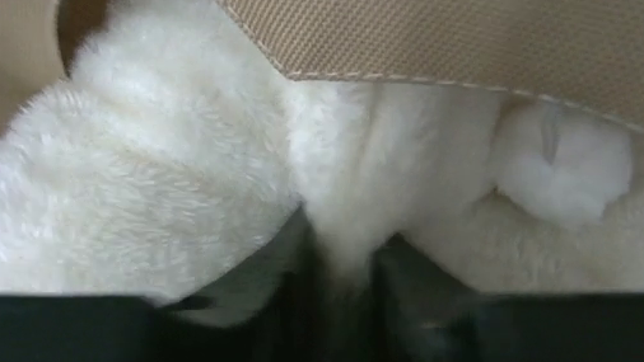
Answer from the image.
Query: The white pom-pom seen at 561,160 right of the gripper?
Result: yes
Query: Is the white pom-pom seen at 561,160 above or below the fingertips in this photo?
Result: above
